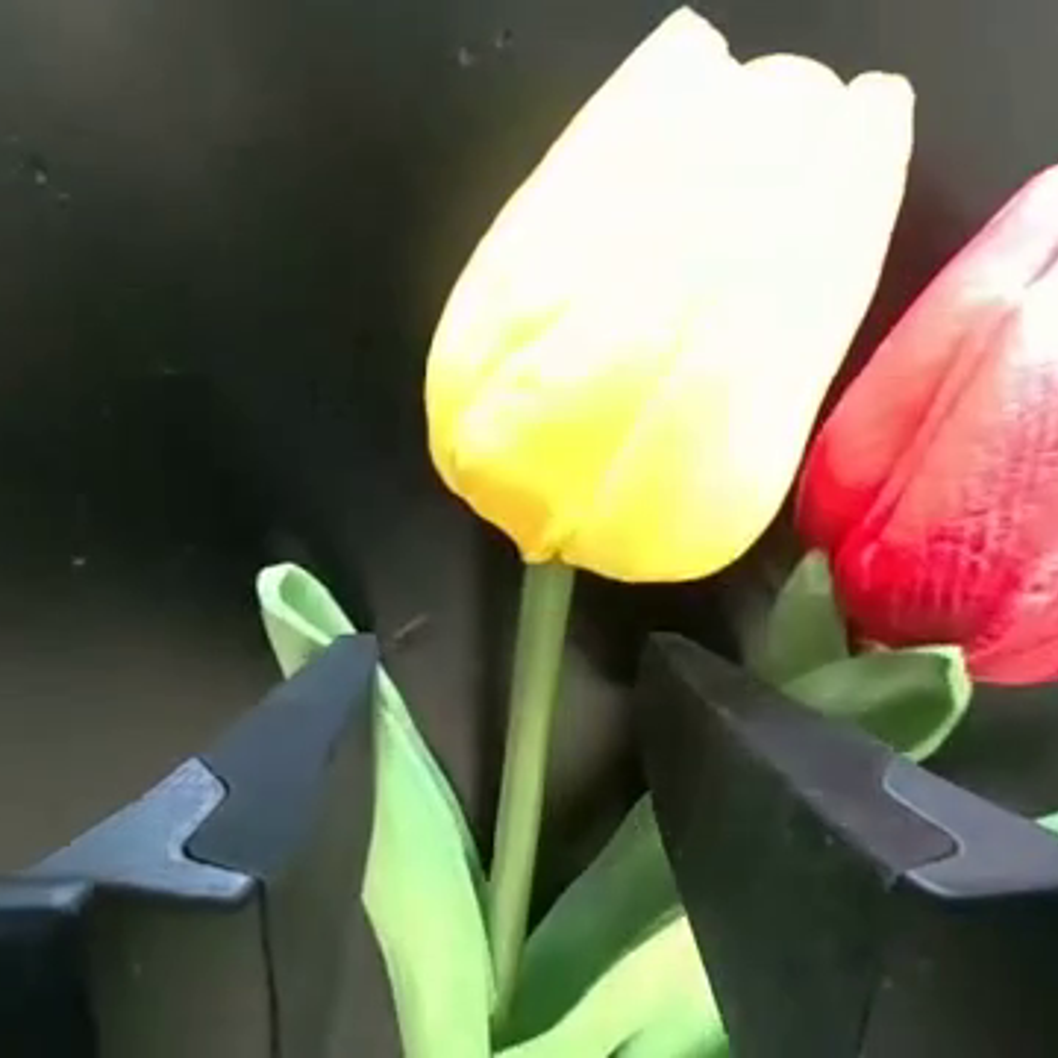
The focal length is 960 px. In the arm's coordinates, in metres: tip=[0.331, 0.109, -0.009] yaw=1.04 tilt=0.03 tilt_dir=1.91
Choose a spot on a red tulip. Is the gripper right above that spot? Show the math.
Red tulip: pixel (1050, 427)
Where the gripper would land: (532, 682)
Offset right in the picture ≈ 0.036 m
Offset up in the picture ≈ 0.035 m
Picture right, in the arm's axes = (cos(yaw), sin(yaw)) = (cos(1.04), sin(1.04)) = (0.506, 0.862)
Picture up, in the arm's axes = (-sin(yaw), cos(yaw)) = (-0.862, 0.506)
Move = offset right * picture right + offset up * picture up = 0.036 * (0.506, 0.862) + 0.035 * (-0.862, 0.506) = (-0.012, 0.049) m
Goal = tip + move = (0.331, 0.109) + (-0.012, 0.049) = (0.319, 0.158) m
Length of the move = sqrt((-0.012)^2 + 0.049^2) = 0.050 m
Lined up (within 0.02 m)? 0.050 >= 0.02, so no
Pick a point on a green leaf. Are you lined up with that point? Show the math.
Green leaf: pixel (401, 839)
Where the gripper would land: (532, 682)
Offset right in the picture ≈ -0.015 m
Offset up in the picture ≈ -0.014 m
Picture right, in the arm's axes = (cos(yaw), sin(yaw)) = (cos(1.04), sin(1.04)) = (0.506, 0.862)
Picture up, in the arm's axes = (-sin(yaw), cos(yaw)) = (-0.862, 0.506)
Move = offset right * picture right + offset up * picture up = -0.015 * (0.506, 0.862) + (-0.014) * (-0.862, 0.506) = (0.004, -0.020) m
Goal = tip + move = (0.331, 0.109) + (0.004, -0.020) = (0.335, 0.089) m
Length of the move = sqrt(0.004^2 + (-0.020)^2) = 0.02040 m
Lined up (within 0.02 m)? 0.02040 >= 0.02, so no
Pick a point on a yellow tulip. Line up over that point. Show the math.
Yellow tulip: pixel (665, 324)
Where the gripper would land: (532, 682)
Offset right in the picture ≈ 0.005 m
Offset up in the picture ≈ 0.043 m
Picture right, in the arm's axes = (cos(yaw), sin(yaw)) = (cos(1.04), sin(1.04)) = (0.506, 0.862)
Picture up, in the arm's axes = (-sin(yaw), cos(yaw)) = (-0.862, 0.506)
Move = offset right * picture right + offset up * picture up = 0.005 * (0.506, 0.862) + 0.043 * (-0.862, 0.506) = (-0.035, 0.026) m
Goal = tip + move = (0.331, 0.109) + (-0.035, 0.026) = (0.296, 0.135) m
Length of the move = sqrt((-0.035)^2 + 0.026^2) = 0.044 m
Lined up before moving (within 0.02 m)? 0.044 >= 0.02, so no
